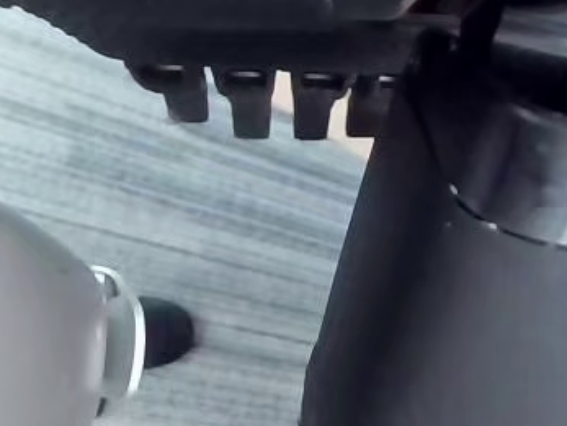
Query: Please estimate how far point (152, 38) lies from point (399, 35).
Options: 11 millimetres | 22 millimetres | 86 millimetres | 43 millimetres
Result: 43 millimetres
Query: What is the distance between point (245, 227) and point (263, 214), measured point to point?
Options: 77 millimetres | 45 millimetres | 133 millimetres | 26 millimetres
Result: 26 millimetres
Query: what's the gap in depth from point (25, 2) to point (263, 214)
Options: 494 millimetres | 311 millimetres | 196 millimetres | 783 millimetres
Result: 494 millimetres
Query: How far does the camera sit from point (245, 227)?
Options: 547 millimetres | 950 millimetres
Result: 547 millimetres
Query: Hey, which is nearer the camera, point (152, 38) or point (213, 165)?
Options: point (213, 165) | point (152, 38)
Result: point (152, 38)
Query: Who's farther from the camera here, point (175, 268) or point (399, 35)?
Options: point (175, 268) | point (399, 35)
Result: point (175, 268)
